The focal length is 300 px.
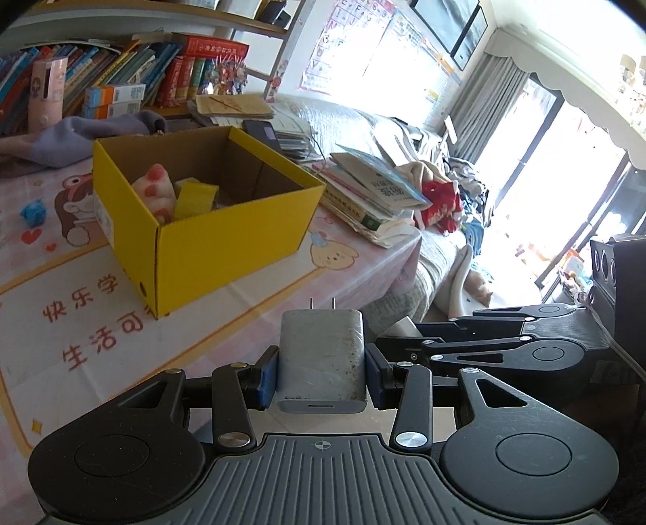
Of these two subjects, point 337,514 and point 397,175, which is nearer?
point 337,514

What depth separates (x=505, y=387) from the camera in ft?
0.252

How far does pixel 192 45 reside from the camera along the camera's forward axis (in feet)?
1.886

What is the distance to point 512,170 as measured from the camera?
311.5 cm

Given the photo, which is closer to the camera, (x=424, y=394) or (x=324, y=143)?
(x=424, y=394)

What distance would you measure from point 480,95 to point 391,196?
134.95 inches

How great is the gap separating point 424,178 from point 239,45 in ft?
4.317

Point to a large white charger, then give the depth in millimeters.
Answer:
[321, 360], 133 millimeters

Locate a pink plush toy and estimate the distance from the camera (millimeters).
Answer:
(155, 190), 319 millimeters

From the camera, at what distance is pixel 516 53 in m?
2.284

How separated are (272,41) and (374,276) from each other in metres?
1.010

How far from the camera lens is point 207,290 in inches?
12.96

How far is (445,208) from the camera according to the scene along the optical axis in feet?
5.402

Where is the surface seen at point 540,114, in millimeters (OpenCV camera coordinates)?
(2657, -2033, 2594)

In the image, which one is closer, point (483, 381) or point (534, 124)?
point (483, 381)

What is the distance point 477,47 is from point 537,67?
32.95 inches

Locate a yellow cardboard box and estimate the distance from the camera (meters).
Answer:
(226, 234), 0.289 meters

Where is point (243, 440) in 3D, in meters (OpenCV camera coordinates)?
(-0.019, 0.037, 0.061)

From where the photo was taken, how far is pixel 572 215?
2.832m

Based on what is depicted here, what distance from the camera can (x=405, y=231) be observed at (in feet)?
2.249
